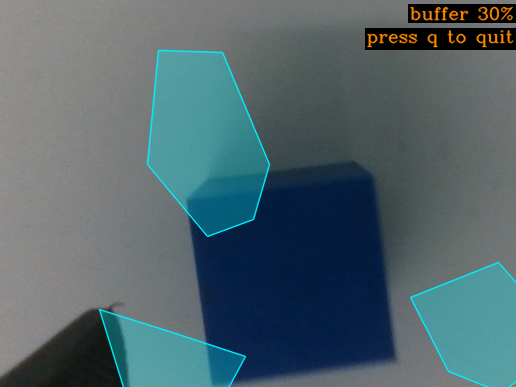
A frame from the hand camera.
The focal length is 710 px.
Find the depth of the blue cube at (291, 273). 18.2 cm
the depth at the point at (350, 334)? 18.1 cm
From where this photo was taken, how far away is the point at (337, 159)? 23.0 cm
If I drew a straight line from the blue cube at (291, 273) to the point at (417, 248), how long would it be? 6.8 cm
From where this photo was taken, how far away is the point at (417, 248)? 23.3 cm
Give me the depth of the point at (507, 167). 23.0 cm
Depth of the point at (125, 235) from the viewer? 23.3 cm
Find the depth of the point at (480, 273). 23.4 cm
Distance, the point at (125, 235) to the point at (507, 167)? 12.6 cm
